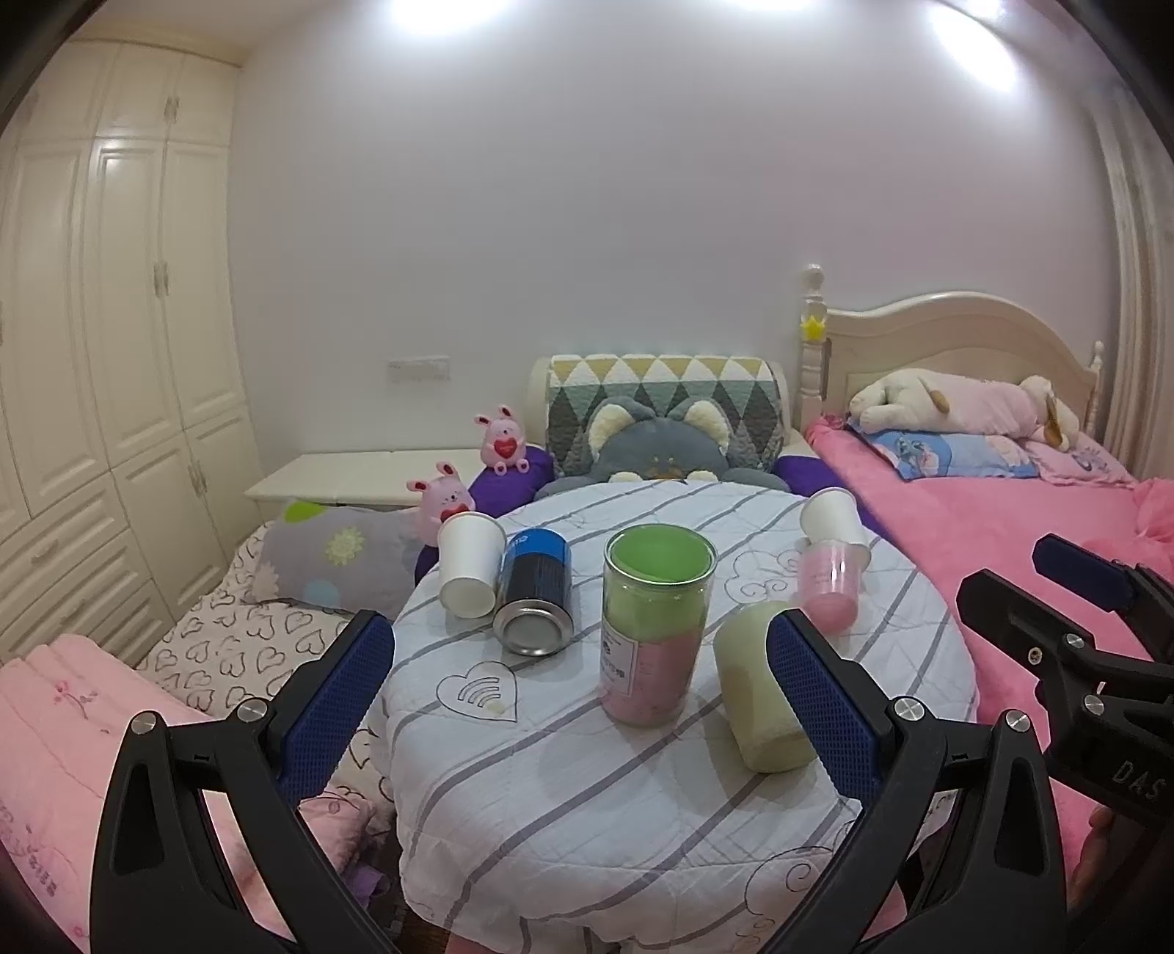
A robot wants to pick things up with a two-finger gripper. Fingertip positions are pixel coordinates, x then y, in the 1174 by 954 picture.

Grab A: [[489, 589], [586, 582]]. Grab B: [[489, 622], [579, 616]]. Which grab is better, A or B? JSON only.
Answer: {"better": "B", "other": "blocked"}

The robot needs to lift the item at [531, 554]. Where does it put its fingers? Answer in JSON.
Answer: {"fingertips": [[488, 617], [579, 580]]}

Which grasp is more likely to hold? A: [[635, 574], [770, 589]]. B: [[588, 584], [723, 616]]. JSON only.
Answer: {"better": "B", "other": "finger_hits_object"}

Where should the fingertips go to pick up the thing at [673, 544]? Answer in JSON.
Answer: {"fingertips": [[588, 589], [729, 594]]}

